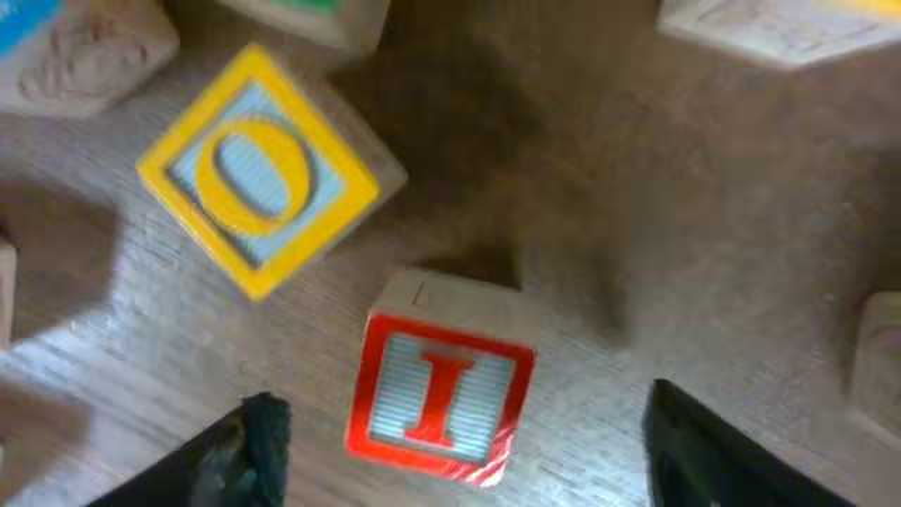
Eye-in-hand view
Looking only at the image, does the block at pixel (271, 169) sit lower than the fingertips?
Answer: no
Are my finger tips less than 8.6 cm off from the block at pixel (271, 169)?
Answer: yes
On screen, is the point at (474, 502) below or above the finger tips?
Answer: below
